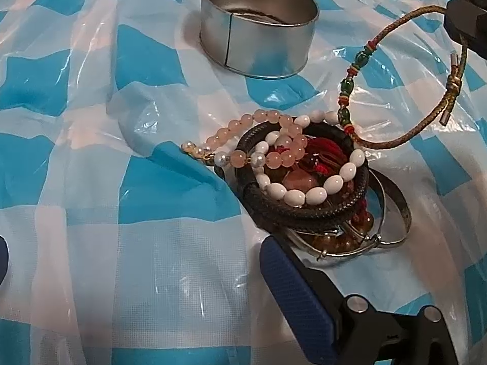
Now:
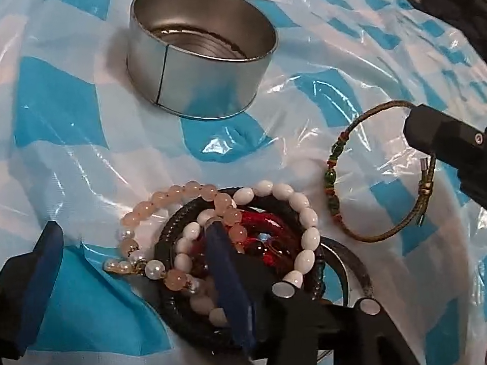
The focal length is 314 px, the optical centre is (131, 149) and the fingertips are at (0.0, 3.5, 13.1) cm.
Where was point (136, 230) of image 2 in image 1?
[217, 149]
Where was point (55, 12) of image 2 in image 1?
out of view
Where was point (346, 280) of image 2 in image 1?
[384, 196]
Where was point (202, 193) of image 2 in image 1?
[269, 117]
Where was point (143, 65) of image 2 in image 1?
[214, 34]
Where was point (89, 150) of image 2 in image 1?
[176, 88]
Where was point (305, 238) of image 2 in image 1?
[352, 156]
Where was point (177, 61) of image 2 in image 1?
[241, 30]
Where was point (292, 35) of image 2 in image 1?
[337, 16]
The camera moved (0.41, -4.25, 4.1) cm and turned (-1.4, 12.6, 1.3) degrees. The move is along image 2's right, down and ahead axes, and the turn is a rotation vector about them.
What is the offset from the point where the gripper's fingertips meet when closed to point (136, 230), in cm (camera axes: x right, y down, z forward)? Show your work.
Same point in image 1: (217, 149)
Lens distortion: small
Corrected for the turn = (217, 149) rotated by (1.4, -12.6, -1.3) degrees = (146, 140)
Disparity in y = 140 − 230 = -90 px
Pixels from centre = 140 − 149 = -9 px
Depth = (focal length × move down − pixels from centre × move ahead) ÷ disparity = (314 × (-4.25) − (-9) × 4.1) ÷ (-90) = (-1334.5 − (-36.9)) ÷ (-90) = -1297.6 ÷ (-90) = 14.4 cm
Right of the camera = (x − centre x) × depth ÷ focal length = (136 − 131) × 14.4 ÷ 314 = 0.2 cm
Down from the camera = (y − centre y) × depth ÷ focal length = (230 − 149) × 14.4 ÷ 314 = 3.7 cm
From the fingertips = (right, down, depth) − fingertips = (0.2, 3.7, 14.4) − (0.0, 3.5, 13.1) = (0.2, 0.2, 1.3) cm
Between the fingers? maybe
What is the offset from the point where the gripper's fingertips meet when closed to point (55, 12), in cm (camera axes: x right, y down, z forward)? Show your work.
Same point in image 1: out of view, so can't triangulate
Depth ≈ 19.0 cm
Right of the camera ≈ -5.0 cm
Down from the camera ≈ -9.0 cm
From the fingertips = (right, down, depth) − fingertips = (-5.0, -9.0, 19.0) − (0.0, 3.5, 13.1) = (-5.0, -12.5, 5.9) cm
Between the fingers? no
